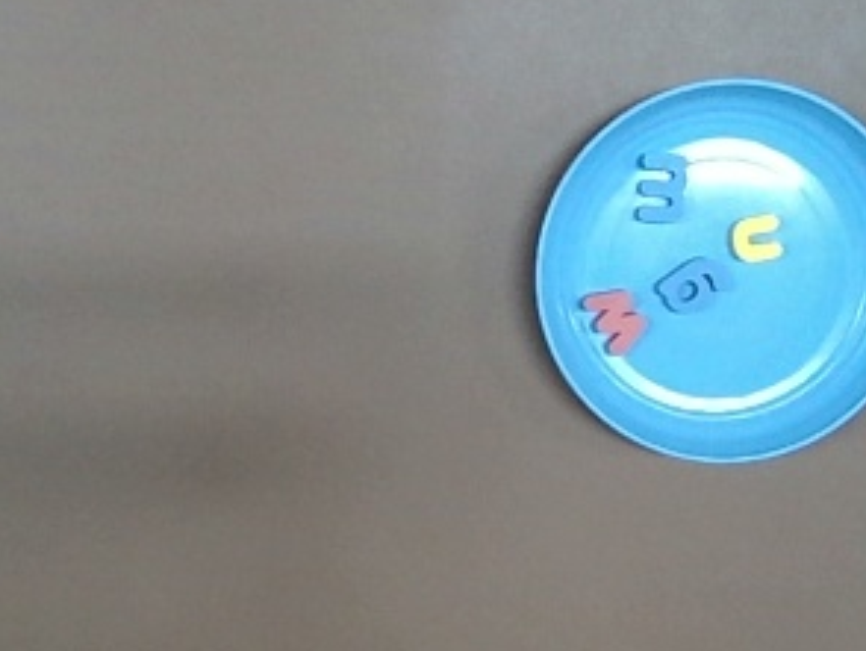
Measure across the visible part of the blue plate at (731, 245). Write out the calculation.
True span ≈ 19.7 cm
Edges: (730, 81), (730, 461)
Span in pixels = 461 − 81 = 380 px
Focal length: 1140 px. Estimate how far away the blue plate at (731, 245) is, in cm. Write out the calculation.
Depth = focal length × true span ÷ span in pixels = 1140 × 19.7 ÷ 380 = 59.1 cm
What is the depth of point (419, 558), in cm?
63.2
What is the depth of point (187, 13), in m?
0.591
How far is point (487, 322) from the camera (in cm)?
61.2
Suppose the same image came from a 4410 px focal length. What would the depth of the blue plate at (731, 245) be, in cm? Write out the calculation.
Depth = focal length × true span ÷ span in pixels = 4410 × 19.7 ÷ 380 = 228.6 cm
